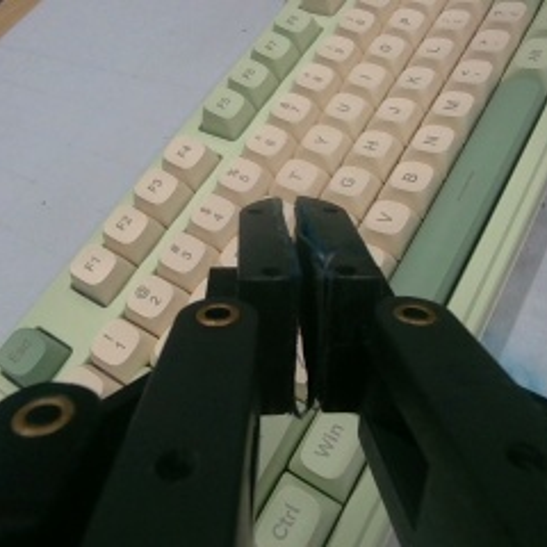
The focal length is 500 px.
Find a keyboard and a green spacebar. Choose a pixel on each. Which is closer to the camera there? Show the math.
Keyboard: pixel (395, 108), depth ≈ 18.9 cm
Green spacebar: pixel (441, 245), depth ≈ 15.8 cm
Depths: 15.8 < 18.9
Closer to the camera: green spacebar
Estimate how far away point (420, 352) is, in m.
0.070
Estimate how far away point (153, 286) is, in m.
0.169
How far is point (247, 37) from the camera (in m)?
0.292
